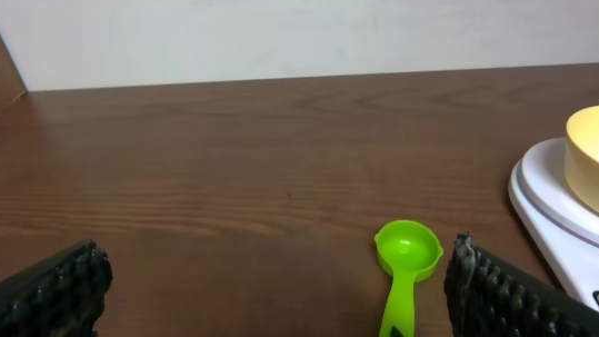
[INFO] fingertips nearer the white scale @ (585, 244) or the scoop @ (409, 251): The scoop
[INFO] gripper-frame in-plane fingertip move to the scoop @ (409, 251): 10.0 cm right, 13.0 cm down
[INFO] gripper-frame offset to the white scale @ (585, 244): 21.9 cm right, 10.9 cm down, 12.6 cm forward
